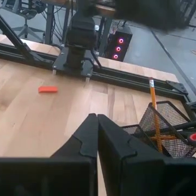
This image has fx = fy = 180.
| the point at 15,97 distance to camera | 42.2 centimeters |
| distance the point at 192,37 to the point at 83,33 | 505.6 centimeters |
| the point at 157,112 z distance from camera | 34.4 centimeters |
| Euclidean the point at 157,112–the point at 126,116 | 13.0 centimeters |
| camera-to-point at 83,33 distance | 48.7 centimeters |
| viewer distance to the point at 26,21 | 266.9 centimeters |
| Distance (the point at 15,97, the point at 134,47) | 340.3 centimeters |
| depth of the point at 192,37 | 472.7 centimeters |
